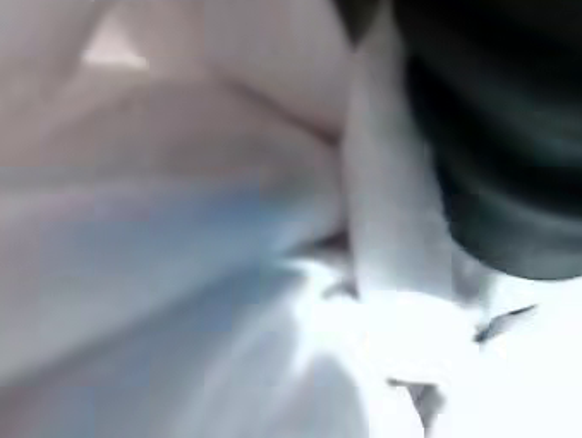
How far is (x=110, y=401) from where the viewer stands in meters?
0.090

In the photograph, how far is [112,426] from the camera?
8.8 centimetres

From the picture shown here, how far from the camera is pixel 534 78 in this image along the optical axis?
0.064 meters

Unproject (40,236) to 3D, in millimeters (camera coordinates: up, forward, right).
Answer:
(-3, 100, -47)

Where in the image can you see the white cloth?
(55, 354)

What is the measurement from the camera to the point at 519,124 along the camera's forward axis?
0.069m

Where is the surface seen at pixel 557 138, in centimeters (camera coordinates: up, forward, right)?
(0.9, 6.8, 3.2)

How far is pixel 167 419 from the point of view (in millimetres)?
88

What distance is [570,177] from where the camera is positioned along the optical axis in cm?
7.3

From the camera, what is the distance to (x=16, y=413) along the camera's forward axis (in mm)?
88

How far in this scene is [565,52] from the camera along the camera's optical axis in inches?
2.45
